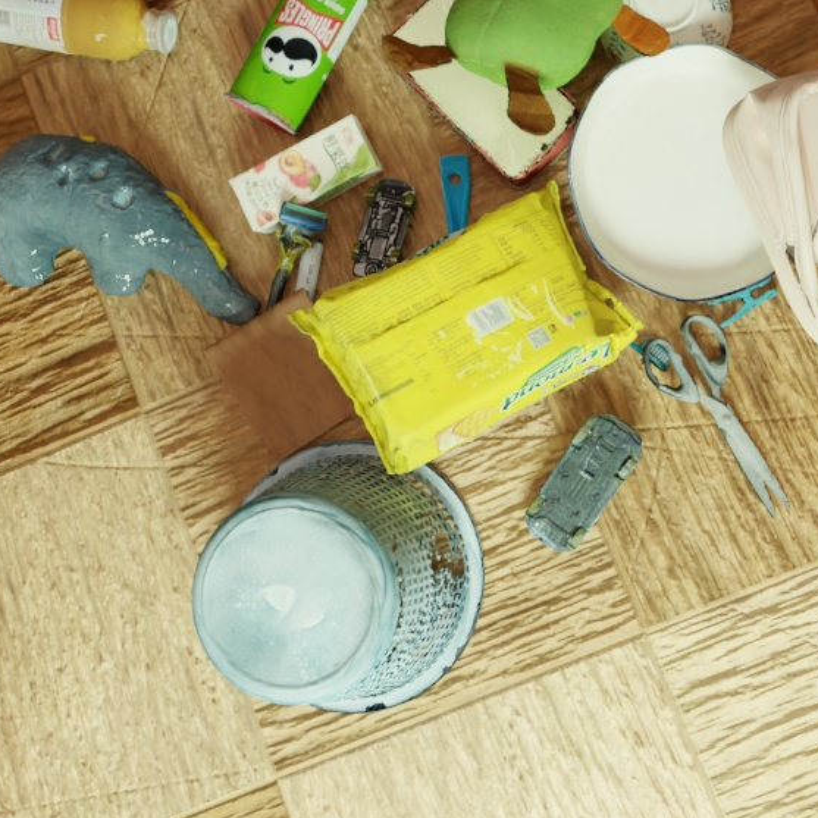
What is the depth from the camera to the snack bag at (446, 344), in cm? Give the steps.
Opposite edges: (344, 393), (583, 262)
Real size across the line of sight ≈ 21.8 cm
Apparent size = √((583 − 344)² + (393 − 262)²) = 273 px
Focal length ≈ 1350 px
Depth = focal length × real size / apparent size = 1350 × 21.8 / 273 = 107.8 cm
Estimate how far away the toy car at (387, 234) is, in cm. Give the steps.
Opposite edges: (391, 177), (366, 276)
Real size across the line of sight ≈ 8.6 cm
Apparent size = √((391 − 366)² + (276 − 177)²) = 102 px
Depth = focal length × real size / apparent size = 1350 × 8.6 / 102 = 113.8 cm
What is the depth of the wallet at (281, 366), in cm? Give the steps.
Opposite edges: (252, 320), (324, 434)
Real size across the line of sight ≈ 11.4 cm
Apparent size = √((324 − 252)² + (434 − 320)²) = 135 px
Depth = focal length × real size / apparent size = 1350 × 11.4 / 135 = 114.0 cm
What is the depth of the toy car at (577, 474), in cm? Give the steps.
Opposite edges: (625, 422), (539, 541)
Real size across the line of sight ≈ 12.0 cm
Apparent size = √((625 − 539)² + (541 − 422)²) = 147 px
Depth = focal length × real size / apparent size = 1350 × 12.0 / 147 = 110.2 cm
